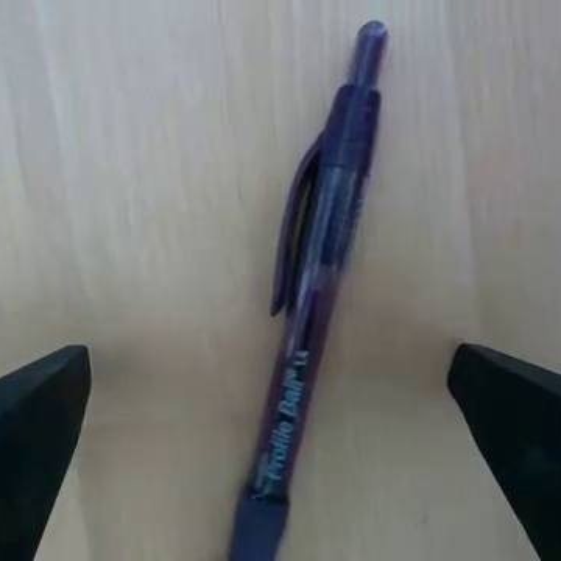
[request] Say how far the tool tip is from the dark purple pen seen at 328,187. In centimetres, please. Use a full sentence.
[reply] Measured from the fingertips, the dark purple pen seen at 328,187 is 4.1 centimetres away.
